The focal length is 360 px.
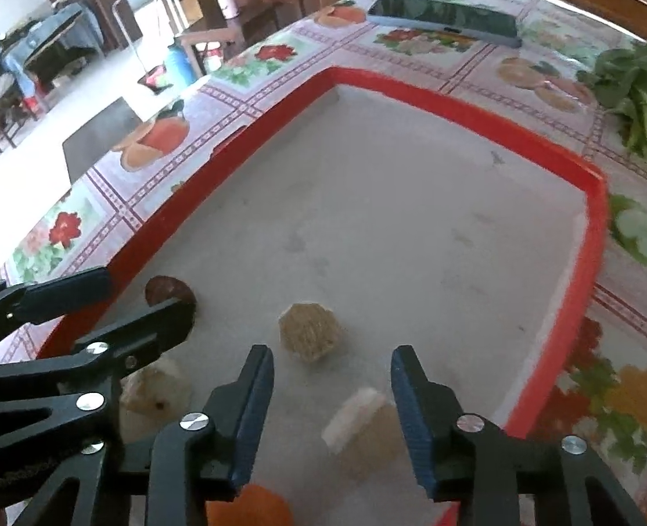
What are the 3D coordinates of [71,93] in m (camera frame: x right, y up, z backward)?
(-2.250, 1.509, -2.337)

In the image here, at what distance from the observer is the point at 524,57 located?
0.259m

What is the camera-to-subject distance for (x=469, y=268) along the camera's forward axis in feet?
0.543

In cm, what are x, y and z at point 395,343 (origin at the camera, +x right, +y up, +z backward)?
(3.2, -3.6, -15.4)

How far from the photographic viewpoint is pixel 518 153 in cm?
18.2

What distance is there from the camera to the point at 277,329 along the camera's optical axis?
6.56 inches

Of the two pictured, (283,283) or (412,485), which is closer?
(412,485)

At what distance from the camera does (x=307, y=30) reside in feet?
1.033

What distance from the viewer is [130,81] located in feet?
6.685

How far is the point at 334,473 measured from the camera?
130 millimetres

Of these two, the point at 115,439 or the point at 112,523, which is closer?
the point at 112,523

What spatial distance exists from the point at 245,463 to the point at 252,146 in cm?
18.8

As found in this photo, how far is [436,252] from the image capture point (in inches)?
6.81

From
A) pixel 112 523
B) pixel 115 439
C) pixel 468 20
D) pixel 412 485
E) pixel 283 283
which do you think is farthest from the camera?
pixel 468 20

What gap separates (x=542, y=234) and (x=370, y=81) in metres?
0.146

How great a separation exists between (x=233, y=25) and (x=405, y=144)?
1.259 meters

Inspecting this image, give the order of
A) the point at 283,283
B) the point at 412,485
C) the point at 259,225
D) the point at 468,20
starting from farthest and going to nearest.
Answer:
the point at 468,20
the point at 259,225
the point at 283,283
the point at 412,485

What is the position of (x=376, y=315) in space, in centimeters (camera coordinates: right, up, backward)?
(2.4, -2.4, -16.3)

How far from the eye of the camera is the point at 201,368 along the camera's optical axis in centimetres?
16.2

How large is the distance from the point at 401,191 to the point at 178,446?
0.556 feet

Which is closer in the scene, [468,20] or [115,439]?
[115,439]

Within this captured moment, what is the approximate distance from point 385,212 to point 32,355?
253 mm

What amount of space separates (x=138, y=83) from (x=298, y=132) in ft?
7.510
